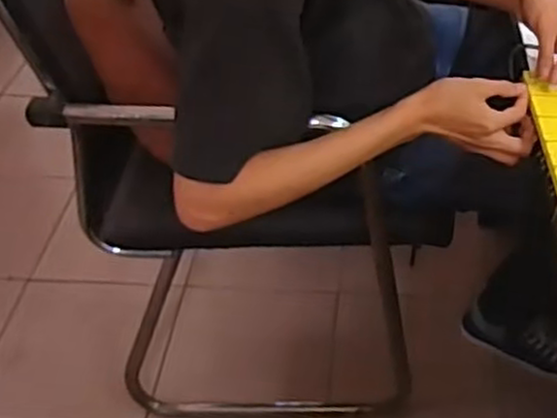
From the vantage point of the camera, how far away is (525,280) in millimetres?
1235

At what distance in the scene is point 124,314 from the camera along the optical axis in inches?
58.08

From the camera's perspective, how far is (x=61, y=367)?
1.413 m

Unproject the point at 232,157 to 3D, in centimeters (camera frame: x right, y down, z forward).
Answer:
(-4.4, -5.4, 76.7)

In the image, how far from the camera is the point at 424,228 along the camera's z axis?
98.7 centimetres

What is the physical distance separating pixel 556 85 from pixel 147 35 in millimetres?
514

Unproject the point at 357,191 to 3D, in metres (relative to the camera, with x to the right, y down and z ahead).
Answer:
(0.102, -0.023, 0.926)

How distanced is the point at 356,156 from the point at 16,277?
990 millimetres

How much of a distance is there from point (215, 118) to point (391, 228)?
13.14 inches

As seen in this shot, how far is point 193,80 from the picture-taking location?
733 millimetres

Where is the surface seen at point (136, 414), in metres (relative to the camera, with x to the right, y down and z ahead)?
(-0.233, 0.348, 1.323)

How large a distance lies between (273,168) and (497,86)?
0.857 feet

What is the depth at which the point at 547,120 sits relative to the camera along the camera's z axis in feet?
2.431

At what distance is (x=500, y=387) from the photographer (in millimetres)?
1297

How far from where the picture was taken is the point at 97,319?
147.5 centimetres

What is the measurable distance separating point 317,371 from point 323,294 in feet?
0.582

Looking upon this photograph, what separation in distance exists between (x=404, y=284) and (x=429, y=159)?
72.3cm

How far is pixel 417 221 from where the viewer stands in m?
0.976
